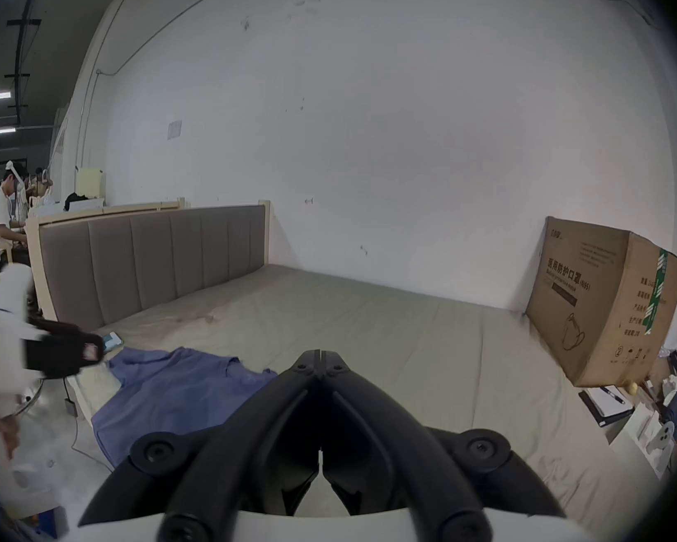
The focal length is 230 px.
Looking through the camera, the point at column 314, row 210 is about 48.6 inches away.
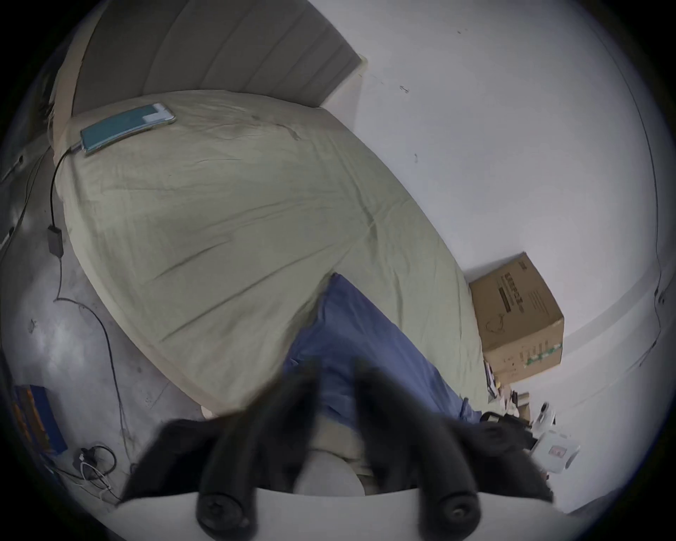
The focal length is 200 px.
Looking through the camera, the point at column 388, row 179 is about 33.6 inches away.
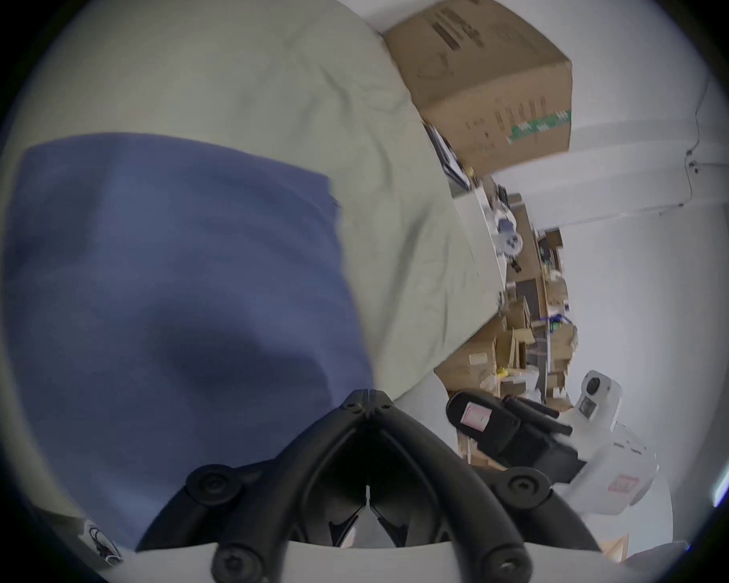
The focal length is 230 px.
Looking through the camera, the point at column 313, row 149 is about 7.3 inches away.
